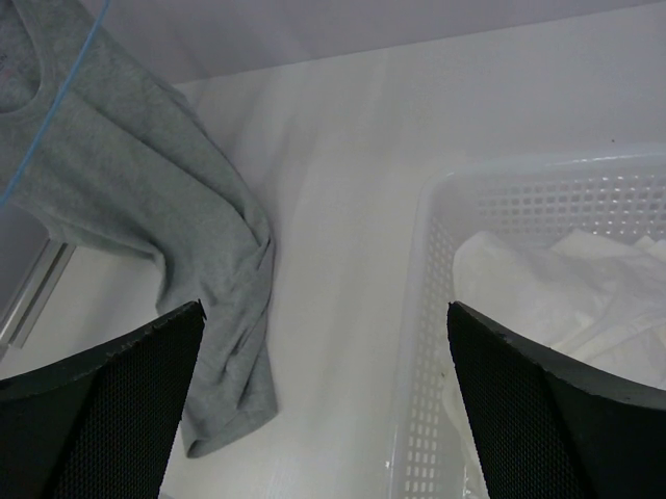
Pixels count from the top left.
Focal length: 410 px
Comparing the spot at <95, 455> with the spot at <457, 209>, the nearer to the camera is the spot at <95, 455>.
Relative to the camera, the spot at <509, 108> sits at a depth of 52.2 cm.
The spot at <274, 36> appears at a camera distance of 70.6 cm.
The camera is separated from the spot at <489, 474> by 11.0 cm.
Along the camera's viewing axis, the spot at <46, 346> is 67.0 cm out.
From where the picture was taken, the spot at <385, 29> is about 63.9 cm away.
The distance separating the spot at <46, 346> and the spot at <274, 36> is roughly 65.2 cm.
